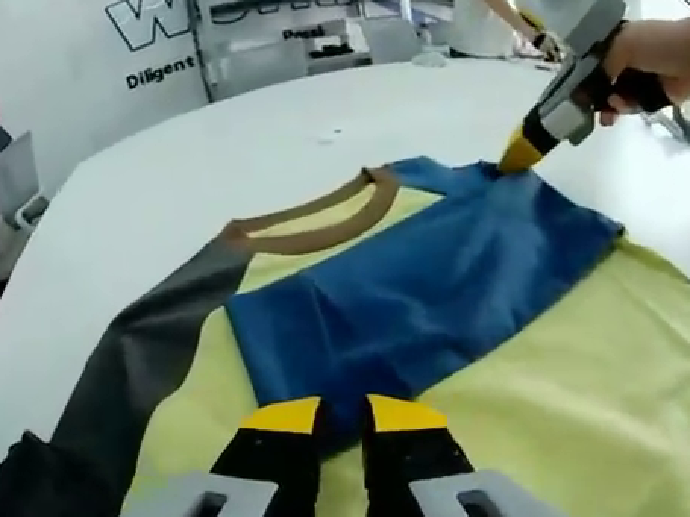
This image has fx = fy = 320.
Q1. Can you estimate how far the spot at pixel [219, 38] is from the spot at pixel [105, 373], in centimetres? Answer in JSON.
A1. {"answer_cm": 261.2}

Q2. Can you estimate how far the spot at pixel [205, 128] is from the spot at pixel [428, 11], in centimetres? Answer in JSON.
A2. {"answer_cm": 329.6}

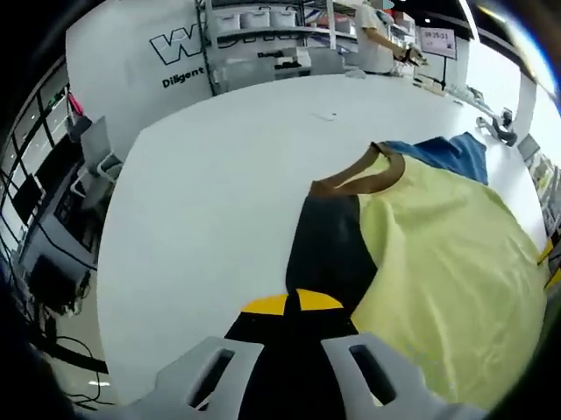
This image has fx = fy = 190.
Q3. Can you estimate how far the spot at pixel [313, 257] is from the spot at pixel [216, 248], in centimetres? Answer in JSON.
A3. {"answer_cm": 8.5}

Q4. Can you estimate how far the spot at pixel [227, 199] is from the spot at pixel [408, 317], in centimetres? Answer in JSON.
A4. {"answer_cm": 20.2}

